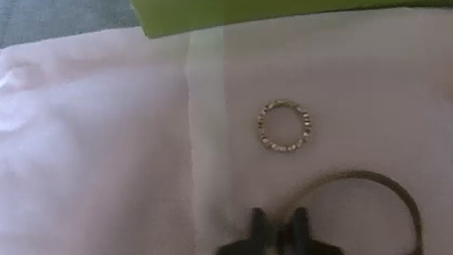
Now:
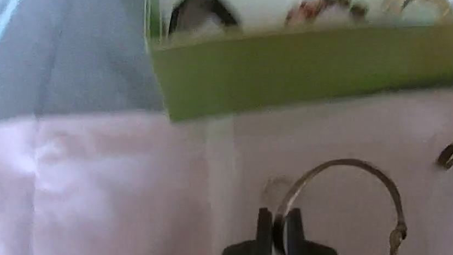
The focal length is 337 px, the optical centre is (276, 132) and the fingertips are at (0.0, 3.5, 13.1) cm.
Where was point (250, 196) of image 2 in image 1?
[241, 128]
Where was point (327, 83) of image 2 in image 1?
out of view
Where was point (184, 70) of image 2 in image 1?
out of view
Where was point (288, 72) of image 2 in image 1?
out of view
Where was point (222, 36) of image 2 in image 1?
out of view
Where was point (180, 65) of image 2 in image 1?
out of view
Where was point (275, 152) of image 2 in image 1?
[275, 72]
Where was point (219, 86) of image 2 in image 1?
out of view
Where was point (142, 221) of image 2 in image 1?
[106, 162]
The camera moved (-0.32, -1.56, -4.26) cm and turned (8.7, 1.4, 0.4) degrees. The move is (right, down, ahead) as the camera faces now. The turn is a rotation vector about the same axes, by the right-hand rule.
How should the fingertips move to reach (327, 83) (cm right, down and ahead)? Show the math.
In image 1: out of view, so can't triangulate
Depth: about 19.3 cm
Right of the camera = (x - centre x) * depth / focal length = (327 - 276) * 19.3 / 337 = 2.9 cm
Down from the camera = (y - centre y) * depth / focal length = (83 - 132) * 19.3 / 337 = -2.8 cm
Offset = (right, down, depth) - fingertips = (2.9, -2.8, 19.3) - (0.0, 3.5, 13.1) = (2.9, -6.3, 6.2) cm
Would the fingertips close on that exact spot? no
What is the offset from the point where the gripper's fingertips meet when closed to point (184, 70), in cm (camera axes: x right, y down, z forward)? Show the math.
In image 1: out of view, so can't triangulate
Depth: about 15.3 cm
Right of the camera: about -4.4 cm
Down from the camera: about -2.9 cm
Offset = (right, down, depth) - fingertips = (-4.4, -2.9, 15.3) - (0.0, 3.5, 13.1) = (-4.4, -6.4, 2.2) cm
Would the fingertips close on that exact spot? no
